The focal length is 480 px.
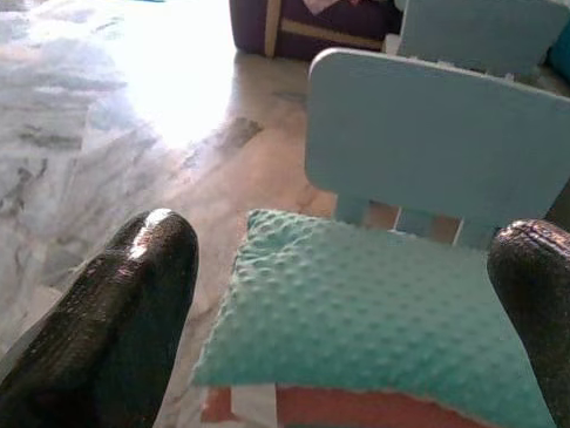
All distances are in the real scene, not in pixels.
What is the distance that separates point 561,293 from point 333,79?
526mm

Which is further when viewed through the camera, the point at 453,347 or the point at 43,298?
the point at 43,298

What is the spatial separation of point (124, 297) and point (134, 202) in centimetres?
125.1

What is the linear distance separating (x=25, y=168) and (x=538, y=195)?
125.3 cm

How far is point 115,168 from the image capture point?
136.0 centimetres

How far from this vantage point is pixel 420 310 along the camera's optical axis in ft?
1.645

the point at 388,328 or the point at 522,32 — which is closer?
the point at 388,328

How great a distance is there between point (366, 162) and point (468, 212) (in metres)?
0.166

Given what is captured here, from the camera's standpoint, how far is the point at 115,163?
1.379 metres

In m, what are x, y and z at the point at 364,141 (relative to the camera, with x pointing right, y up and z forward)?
(0.103, 0.095, 0.608)

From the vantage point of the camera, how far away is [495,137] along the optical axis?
0.590 metres

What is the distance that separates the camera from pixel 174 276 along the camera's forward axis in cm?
8.8

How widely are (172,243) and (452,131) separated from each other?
566mm

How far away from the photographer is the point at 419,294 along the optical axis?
20.40 inches

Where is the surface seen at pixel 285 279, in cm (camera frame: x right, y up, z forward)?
(0.1, -7.3, 53.2)

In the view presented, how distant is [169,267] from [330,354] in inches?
16.82

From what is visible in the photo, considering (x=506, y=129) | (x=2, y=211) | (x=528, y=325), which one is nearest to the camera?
(x=528, y=325)

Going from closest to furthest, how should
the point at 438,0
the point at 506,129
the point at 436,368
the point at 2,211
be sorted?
the point at 436,368 → the point at 506,129 → the point at 438,0 → the point at 2,211

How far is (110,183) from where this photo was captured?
1310 mm

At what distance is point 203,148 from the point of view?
1496 mm

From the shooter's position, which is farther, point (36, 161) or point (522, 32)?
point (36, 161)

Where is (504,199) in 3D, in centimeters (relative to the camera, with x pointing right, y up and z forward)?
(30.4, 2.0, 63.2)

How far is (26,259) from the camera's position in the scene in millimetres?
1076
